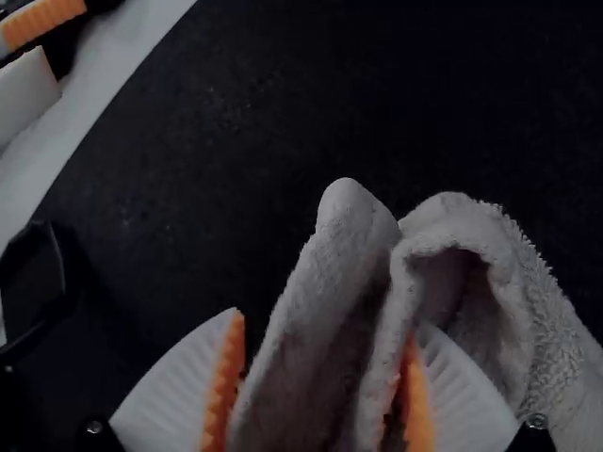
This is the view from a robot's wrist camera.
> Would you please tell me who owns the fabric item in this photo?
I'm sorry, but I can't tell who owns it from the photo.
> Need the closer of pixel x=161, y=199 and pixel x=415, y=356 to the camera.
pixel x=415, y=356
> What is the distance between the camera and the towel located at x=320, y=283? In centimetres, please.
13.3 cm
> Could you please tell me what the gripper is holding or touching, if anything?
The gripper's fingers are touching a fold of soft, greyish cloth between them.
> In this picture, how far from the camera is pixel x=220, y=221? In centimetres, please.
27.2 cm
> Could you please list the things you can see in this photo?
Grey cloth, white-and-orange gripper fingers, dark surface, pale strip, black object, and white and orange parts in the corner.
